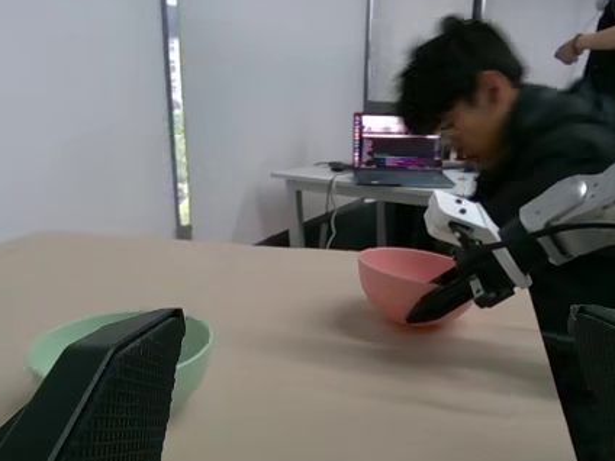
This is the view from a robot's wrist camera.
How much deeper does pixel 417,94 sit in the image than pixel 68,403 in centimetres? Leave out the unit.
83.2
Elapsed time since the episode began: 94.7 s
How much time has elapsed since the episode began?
94.7 s
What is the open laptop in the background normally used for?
Computing tasks, such as writing or coding
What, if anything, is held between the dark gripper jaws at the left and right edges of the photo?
Nothing
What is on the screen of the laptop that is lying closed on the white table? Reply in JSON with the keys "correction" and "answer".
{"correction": "The laptop on the white table is open, not closed.", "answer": "A mostly dark display with purple and pink areas"}
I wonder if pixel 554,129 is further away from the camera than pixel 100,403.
yes
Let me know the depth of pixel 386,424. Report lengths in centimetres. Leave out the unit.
38.7
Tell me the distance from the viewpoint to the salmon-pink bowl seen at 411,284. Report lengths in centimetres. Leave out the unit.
51.5
